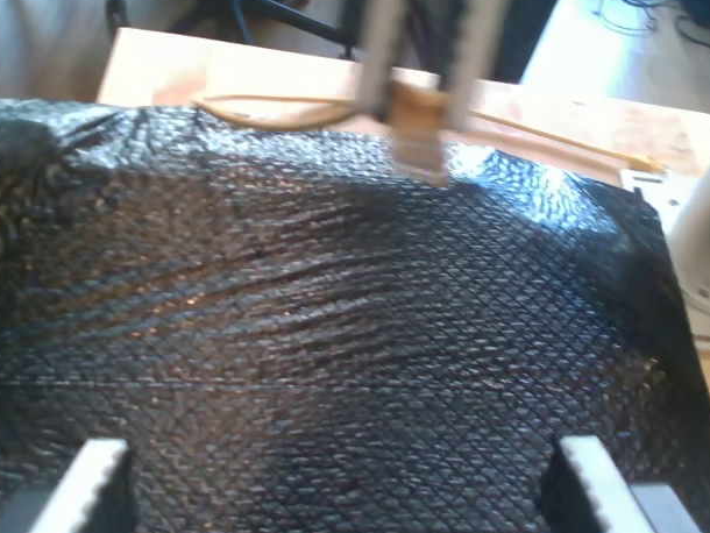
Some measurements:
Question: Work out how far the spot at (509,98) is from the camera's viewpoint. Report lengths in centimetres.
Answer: 70 centimetres.

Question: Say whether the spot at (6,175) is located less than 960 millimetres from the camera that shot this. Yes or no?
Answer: Yes.

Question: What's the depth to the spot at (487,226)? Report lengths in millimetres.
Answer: 478 millimetres.

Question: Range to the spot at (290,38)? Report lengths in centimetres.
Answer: 189 centimetres.

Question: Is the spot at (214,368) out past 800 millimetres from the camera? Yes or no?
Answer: No.

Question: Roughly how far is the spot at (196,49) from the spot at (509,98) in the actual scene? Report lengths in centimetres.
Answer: 30 centimetres.

